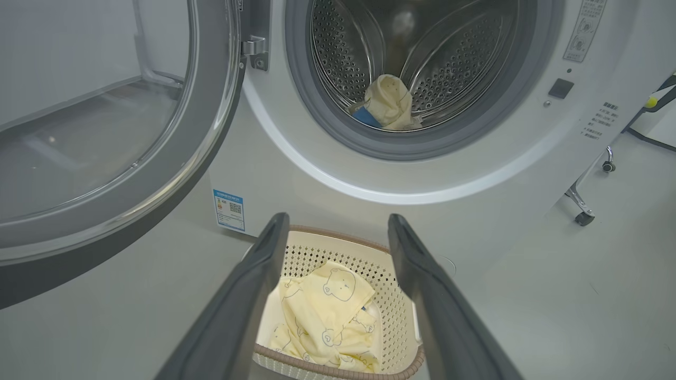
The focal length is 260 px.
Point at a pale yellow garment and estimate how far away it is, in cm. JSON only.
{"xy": [325, 335], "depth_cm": 42.4}
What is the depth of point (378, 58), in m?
0.47
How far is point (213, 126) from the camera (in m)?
0.23
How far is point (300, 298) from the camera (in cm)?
48.7
